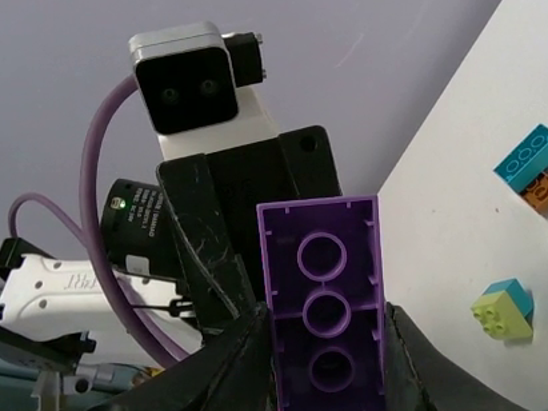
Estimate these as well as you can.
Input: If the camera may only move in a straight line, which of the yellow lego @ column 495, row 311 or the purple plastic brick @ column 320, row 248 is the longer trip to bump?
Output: the yellow lego
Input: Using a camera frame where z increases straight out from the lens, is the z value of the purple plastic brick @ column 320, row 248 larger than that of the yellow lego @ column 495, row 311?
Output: no
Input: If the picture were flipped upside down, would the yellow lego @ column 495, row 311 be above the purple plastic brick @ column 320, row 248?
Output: yes
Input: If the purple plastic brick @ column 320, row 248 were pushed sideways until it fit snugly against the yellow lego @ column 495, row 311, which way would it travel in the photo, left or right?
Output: right
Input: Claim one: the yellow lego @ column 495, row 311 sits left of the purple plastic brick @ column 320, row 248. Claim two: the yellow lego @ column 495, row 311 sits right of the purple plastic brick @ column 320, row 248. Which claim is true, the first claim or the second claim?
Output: the second claim
